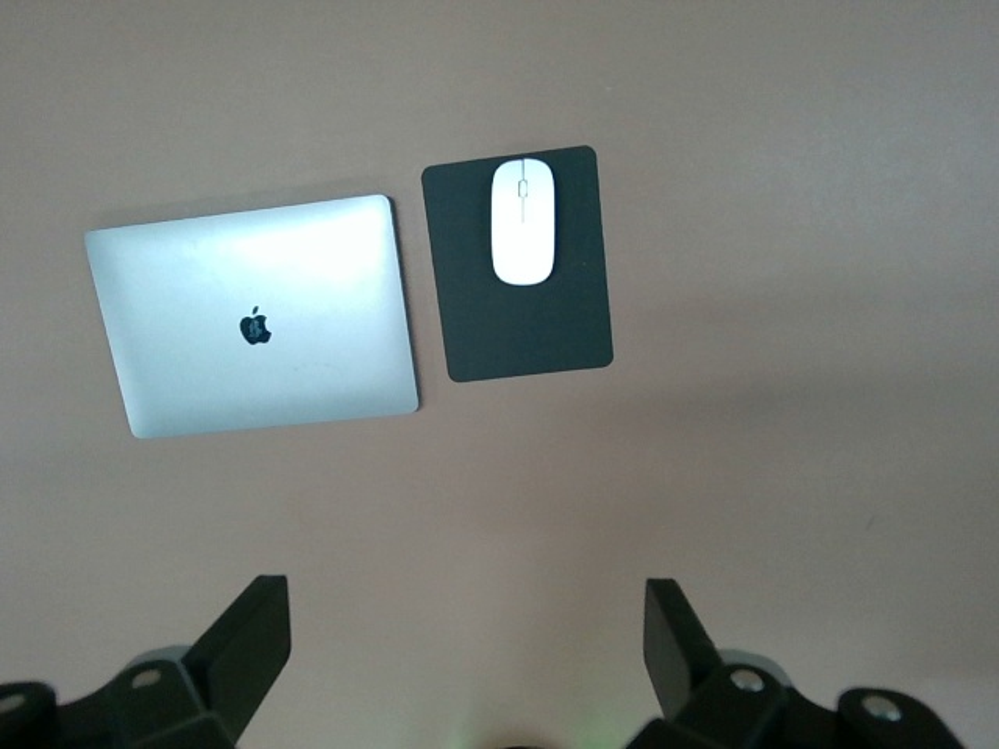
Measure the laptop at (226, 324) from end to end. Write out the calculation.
True size ≈ 30.4 cm
Edge pixels: (109, 339), (403, 302)
Size in the image = √((403 - 109)² + (339 - 302)²) = 296 px
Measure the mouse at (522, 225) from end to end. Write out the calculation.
True size ≈ 11.2 cm
Edge pixels: (522, 159), (522, 284)
Size in the image = 284 - 159 = 125 px
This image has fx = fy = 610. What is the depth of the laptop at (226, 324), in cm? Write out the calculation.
Distance = focal length · true size / size in the image = 610 · 30.4 / 296 = 62.6 cm
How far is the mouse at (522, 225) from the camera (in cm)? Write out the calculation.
Distance = focal length · true size / size in the image = 610 · 11.2 / 125 = 54.7 cm
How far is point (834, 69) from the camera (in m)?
0.536
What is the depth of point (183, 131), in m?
0.567
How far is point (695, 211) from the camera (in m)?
0.565
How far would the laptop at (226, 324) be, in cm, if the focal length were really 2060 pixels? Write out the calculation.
Distance = focal length · true size / size in the image = 2060 · 30.4 / 296 = 211.6 cm
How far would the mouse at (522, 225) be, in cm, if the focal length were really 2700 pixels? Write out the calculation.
Distance = focal length · true size / size in the image = 2700 · 11.2 / 125 = 241.9 cm
